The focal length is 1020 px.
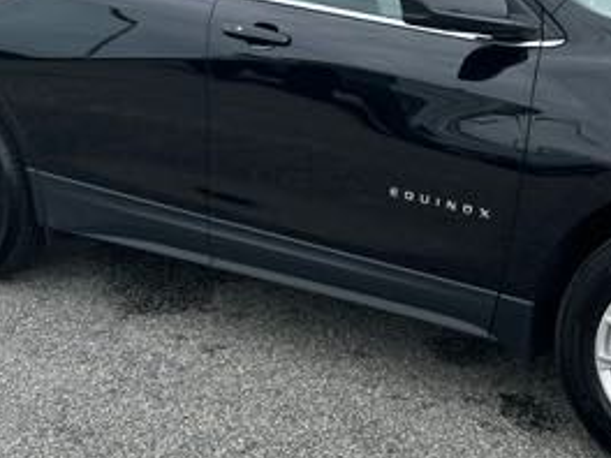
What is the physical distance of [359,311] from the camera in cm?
395

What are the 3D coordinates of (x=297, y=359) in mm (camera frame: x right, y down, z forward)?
(-20, 448, 3567)

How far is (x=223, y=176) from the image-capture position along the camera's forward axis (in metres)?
3.43

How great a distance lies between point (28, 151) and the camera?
13.0 ft

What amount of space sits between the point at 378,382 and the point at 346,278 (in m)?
0.40

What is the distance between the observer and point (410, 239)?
10.0ft

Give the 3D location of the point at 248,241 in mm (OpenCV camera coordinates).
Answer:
(-179, 40, 3444)

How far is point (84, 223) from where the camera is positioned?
12.8ft

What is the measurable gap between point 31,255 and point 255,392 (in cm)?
132

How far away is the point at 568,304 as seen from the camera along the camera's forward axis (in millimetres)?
2818

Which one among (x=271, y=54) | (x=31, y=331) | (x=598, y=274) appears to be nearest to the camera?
(x=598, y=274)

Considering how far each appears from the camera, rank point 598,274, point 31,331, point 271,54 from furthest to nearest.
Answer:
point 31,331
point 271,54
point 598,274

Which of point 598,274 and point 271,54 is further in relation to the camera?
point 271,54

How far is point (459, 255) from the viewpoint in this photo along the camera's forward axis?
2.98m

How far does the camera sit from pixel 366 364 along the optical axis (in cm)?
352

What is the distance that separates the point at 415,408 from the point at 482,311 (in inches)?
17.2

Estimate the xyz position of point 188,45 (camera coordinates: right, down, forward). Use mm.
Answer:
(-372, -602, 3409)

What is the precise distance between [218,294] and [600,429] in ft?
5.85

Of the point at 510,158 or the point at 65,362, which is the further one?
the point at 65,362

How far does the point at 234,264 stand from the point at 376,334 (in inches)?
24.0

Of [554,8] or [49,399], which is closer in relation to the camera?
[554,8]

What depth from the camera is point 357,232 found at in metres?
3.17

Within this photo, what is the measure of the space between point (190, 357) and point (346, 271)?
698 millimetres
